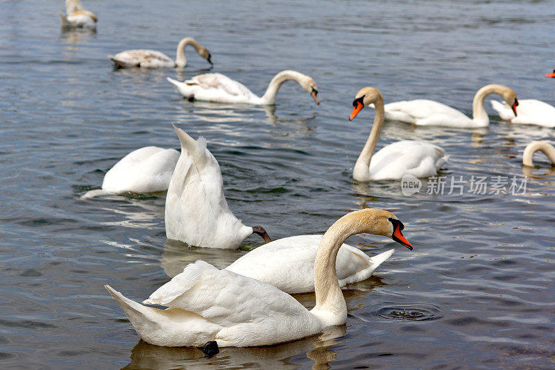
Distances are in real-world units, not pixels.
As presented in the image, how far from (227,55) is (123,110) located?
810 cm

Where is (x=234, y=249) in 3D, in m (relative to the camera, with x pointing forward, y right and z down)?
(8.16, -0.46, 0.68)

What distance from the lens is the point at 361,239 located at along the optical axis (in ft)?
28.2

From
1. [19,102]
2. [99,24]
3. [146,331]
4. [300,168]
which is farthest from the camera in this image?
[99,24]

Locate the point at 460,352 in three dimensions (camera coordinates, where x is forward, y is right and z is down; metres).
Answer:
(5.76, 1.37, 1.24)

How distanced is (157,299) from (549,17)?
105 feet

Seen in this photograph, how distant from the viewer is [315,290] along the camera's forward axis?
6.46m

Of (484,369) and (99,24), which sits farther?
(99,24)

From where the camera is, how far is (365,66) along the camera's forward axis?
20.1 metres

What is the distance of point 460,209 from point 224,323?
4.91 meters

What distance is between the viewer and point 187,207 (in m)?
7.80

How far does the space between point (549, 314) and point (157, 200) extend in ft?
16.6

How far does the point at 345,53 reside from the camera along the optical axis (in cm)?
2225

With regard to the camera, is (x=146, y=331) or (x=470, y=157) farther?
(x=470, y=157)

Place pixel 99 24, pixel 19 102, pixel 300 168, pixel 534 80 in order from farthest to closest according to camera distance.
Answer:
pixel 99 24 → pixel 534 80 → pixel 19 102 → pixel 300 168

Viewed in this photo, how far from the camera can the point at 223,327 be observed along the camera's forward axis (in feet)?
18.5

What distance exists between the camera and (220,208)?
26.2 feet

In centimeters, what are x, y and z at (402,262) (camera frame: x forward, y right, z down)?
(784, 126, 78)

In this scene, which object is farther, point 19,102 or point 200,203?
point 19,102

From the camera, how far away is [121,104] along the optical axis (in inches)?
592

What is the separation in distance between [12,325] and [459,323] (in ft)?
11.6

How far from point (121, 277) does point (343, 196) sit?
12.9ft

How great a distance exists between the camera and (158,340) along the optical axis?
555cm
